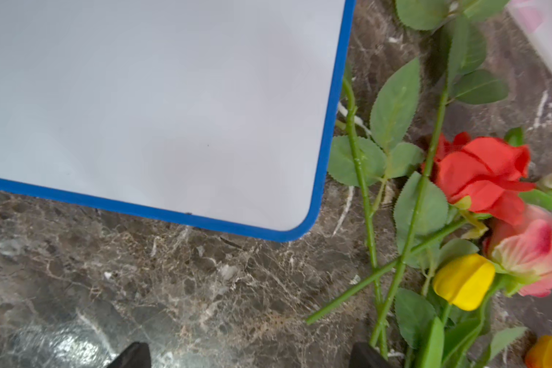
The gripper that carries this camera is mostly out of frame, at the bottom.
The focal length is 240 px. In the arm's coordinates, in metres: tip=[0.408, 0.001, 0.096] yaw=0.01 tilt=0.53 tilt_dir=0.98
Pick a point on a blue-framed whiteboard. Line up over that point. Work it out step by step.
Blue-framed whiteboard: at (161, 110)
Where the gripper would land: (212, 287)
Gap right in the picture ≈ -0.032 m
Gap up in the picture ≈ 0.100 m
Picture right, in the arm's axes = (cos(yaw), sin(yaw)) = (cos(0.01), sin(0.01)) = (1.000, 0.010)
Picture up, in the arm's axes = (-sin(yaw), cos(yaw)) = (-0.010, 1.000)
Move = gap right * picture right + gap up * picture up = -0.032 * (1.000, 0.010) + 0.100 * (-0.010, 1.000) = (-0.033, 0.100) m
New position = tip + move = (0.408, 0.001) + (-0.033, 0.100) = (0.375, 0.101) m
Distance to move = sqrt((-0.033)^2 + 0.100^2) = 0.105 m
Lined up to begin with (within 0.02 m)? 0.105 >= 0.02, so no
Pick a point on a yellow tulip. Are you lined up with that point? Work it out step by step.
Yellow tulip: at (464, 278)
Where the gripper would land: (212, 287)
Gap right in the picture ≈ 0.199 m
Gap up in the picture ≈ -0.001 m
Picture right, in the arm's axes = (cos(yaw), sin(yaw)) = (cos(0.01), sin(0.01)) = (1.000, 0.010)
Picture up, in the arm's axes = (-sin(yaw), cos(yaw)) = (-0.010, 1.000)
Move = gap right * picture right + gap up * picture up = 0.199 * (1.000, 0.010) + (-0.001) * (-0.010, 1.000) = (0.199, 0.001) m
New position = tip + move = (0.408, 0.001) + (0.199, 0.001) = (0.607, 0.002) m
Distance to move = sqrt(0.199^2 + 0.001^2) = 0.199 m
Lined up (within 0.02 m)? 0.199 >= 0.02, so no
